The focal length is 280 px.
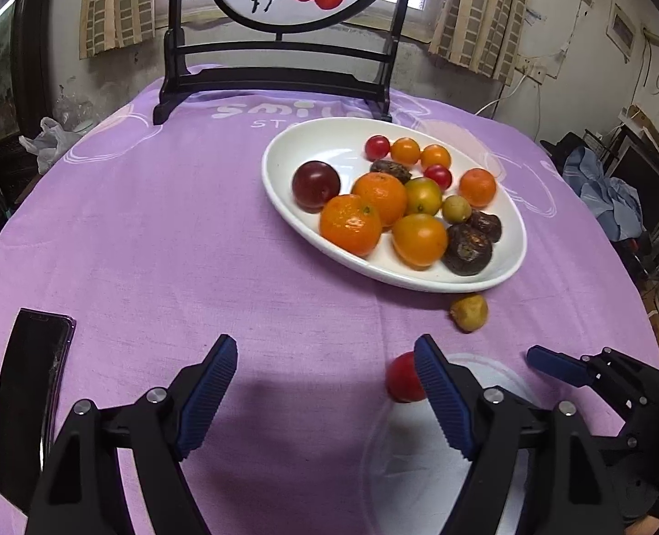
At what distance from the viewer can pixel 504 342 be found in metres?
0.183

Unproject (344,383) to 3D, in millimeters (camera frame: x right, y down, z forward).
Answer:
(9, 66, 152)

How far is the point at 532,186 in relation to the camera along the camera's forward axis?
35.1 centimetres

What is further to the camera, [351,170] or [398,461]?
[351,170]

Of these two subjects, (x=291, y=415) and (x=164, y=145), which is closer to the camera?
(x=291, y=415)

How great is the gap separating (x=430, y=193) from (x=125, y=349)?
25.1 cm

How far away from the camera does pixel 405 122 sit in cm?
40.5

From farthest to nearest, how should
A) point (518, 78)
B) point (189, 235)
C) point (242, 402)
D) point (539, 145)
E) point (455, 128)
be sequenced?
point (539, 145), point (518, 78), point (455, 128), point (189, 235), point (242, 402)

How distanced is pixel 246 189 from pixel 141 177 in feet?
0.395

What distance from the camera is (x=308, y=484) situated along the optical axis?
11.3 cm

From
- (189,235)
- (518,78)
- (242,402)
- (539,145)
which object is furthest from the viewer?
(539,145)

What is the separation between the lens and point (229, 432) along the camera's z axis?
0.405 ft

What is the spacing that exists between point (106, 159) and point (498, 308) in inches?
17.49

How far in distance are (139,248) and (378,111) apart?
0.374 metres

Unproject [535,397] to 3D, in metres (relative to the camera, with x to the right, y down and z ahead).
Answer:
(0.157, 0.099, 0.155)

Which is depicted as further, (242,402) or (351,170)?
(351,170)

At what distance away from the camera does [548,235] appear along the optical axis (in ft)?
0.921

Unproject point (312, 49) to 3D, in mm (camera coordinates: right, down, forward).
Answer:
(-24, -324, 326)

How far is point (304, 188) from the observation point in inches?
8.09

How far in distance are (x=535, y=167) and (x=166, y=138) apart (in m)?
0.603

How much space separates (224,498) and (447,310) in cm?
18.9

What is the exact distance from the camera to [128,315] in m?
0.149

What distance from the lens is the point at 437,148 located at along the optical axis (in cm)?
28.2
